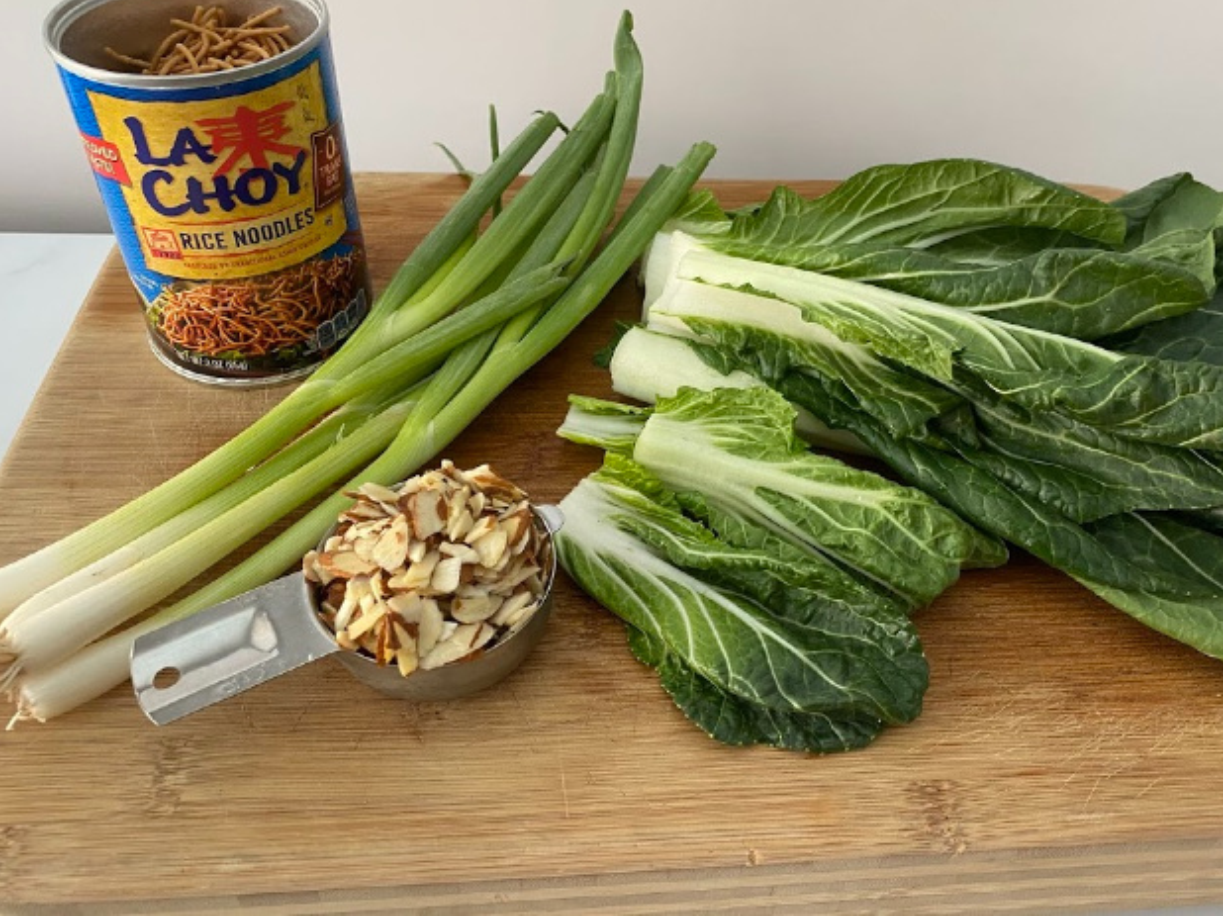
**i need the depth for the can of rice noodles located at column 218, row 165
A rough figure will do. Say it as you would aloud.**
forty-nine centimetres

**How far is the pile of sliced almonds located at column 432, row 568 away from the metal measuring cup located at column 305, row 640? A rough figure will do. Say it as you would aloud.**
four centimetres

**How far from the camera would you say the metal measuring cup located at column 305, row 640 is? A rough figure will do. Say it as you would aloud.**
forty-four centimetres

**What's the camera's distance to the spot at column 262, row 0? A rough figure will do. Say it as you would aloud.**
fifty-one centimetres

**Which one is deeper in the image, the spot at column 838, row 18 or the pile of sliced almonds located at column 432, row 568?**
the spot at column 838, row 18

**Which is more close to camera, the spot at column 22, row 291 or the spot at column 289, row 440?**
the spot at column 289, row 440

